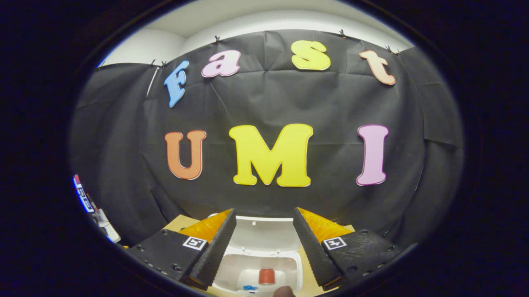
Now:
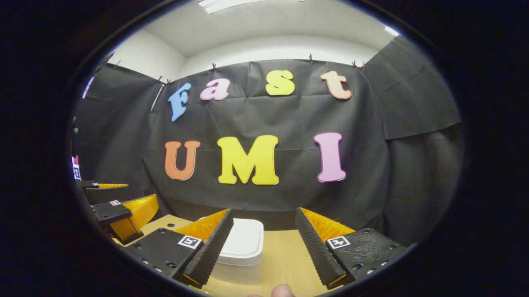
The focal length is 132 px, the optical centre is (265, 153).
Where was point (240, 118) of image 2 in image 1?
[258, 99]
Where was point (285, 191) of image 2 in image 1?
[317, 194]
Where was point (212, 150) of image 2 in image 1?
[222, 143]
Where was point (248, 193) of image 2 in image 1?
[272, 196]
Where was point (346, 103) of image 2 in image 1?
[390, 90]
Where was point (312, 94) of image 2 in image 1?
[352, 73]
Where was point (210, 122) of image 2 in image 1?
[217, 105]
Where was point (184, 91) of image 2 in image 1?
[182, 71]
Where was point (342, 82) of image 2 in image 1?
[384, 65]
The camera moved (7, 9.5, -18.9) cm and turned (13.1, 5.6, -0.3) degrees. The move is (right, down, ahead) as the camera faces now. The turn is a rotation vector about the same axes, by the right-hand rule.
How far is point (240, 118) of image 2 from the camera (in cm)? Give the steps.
In image 1: (258, 99)
Lens distortion: too large to triangulate
Estimated depth: about 75.3 cm
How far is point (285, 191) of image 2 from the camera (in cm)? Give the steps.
In image 1: (317, 194)
Lens distortion: too large to triangulate
Estimated depth: about 66.4 cm
